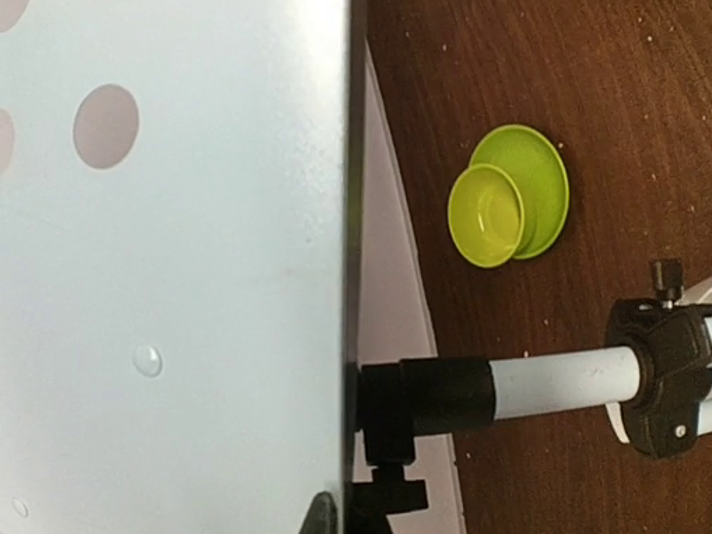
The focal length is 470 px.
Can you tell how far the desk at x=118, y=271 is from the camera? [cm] 9.7 centimetres
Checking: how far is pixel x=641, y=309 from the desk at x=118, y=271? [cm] 16.2 centimetres
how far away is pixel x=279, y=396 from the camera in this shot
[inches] 3.6 inches
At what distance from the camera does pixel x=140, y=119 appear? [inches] 3.7 inches
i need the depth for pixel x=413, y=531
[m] 0.677 metres
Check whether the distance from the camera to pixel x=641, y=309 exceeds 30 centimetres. No
